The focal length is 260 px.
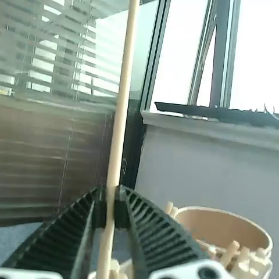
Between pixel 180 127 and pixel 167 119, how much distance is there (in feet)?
0.143

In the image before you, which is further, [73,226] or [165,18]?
[165,18]

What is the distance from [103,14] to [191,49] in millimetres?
224

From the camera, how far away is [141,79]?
2.087 feet

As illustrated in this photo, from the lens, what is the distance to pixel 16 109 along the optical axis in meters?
0.493

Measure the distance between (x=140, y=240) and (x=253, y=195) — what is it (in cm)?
39.6

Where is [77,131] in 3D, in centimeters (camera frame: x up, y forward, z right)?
(1.9, 57.2, -13.7)

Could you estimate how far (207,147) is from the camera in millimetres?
510

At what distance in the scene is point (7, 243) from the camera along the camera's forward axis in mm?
455

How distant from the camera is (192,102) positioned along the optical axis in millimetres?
643

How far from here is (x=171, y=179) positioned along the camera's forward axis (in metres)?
0.578

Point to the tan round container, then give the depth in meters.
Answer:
(231,229), 0.222 meters

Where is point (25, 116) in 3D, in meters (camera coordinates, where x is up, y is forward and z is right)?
(0.044, 0.503, -0.221)

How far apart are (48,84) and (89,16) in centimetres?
17.2

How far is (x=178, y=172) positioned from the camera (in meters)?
0.563

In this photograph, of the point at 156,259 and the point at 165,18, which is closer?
the point at 156,259

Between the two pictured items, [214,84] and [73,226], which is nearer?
[73,226]

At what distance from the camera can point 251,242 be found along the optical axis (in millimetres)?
208
